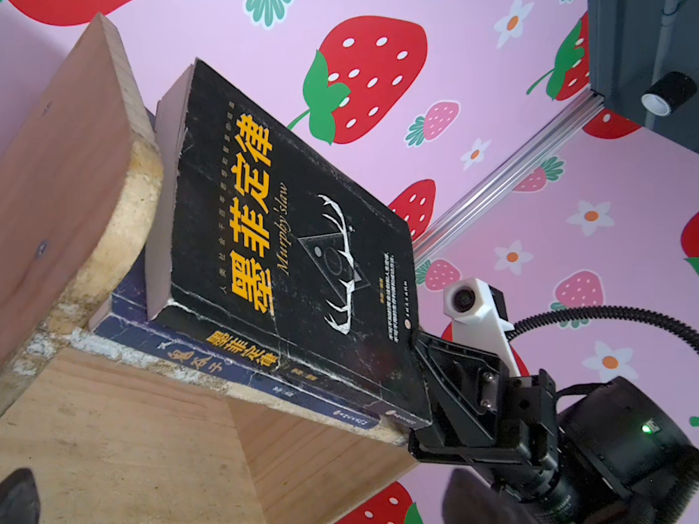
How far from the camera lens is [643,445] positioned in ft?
1.172

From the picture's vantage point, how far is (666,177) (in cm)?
82.4

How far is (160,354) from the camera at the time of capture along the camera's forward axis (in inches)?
5.98

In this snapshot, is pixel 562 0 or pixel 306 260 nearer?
pixel 306 260

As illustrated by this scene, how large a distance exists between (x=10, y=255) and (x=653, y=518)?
44.4 cm

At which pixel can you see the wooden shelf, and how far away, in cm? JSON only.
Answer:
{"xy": [53, 250], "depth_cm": 13.2}

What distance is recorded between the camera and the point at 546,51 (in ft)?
2.485

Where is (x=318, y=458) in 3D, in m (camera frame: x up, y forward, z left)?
(-0.206, 0.472, 0.039)

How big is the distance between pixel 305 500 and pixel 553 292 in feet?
1.875

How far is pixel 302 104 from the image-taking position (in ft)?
1.797

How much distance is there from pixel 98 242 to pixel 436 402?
10.92 inches

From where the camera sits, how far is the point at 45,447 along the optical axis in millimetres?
291

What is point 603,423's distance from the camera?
0.367m

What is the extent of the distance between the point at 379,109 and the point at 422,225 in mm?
329

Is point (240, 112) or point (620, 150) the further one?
point (620, 150)

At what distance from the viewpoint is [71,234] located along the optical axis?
0.129 m

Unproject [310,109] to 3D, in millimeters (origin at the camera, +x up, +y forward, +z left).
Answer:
(193, 562, 56)

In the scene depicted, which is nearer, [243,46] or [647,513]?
[647,513]
